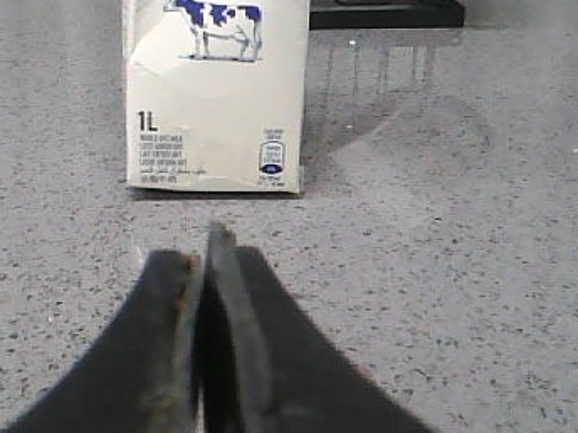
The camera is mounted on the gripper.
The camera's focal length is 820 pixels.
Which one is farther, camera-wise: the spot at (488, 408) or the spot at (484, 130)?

The spot at (484, 130).

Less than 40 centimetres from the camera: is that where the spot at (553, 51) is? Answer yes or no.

No.

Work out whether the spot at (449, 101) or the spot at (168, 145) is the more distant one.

The spot at (449, 101).

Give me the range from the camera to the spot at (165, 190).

35.8 centimetres.

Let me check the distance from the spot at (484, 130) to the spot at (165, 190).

17.5 centimetres.

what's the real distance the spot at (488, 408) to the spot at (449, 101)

25.5 centimetres.

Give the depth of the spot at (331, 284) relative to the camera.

30.1 centimetres.

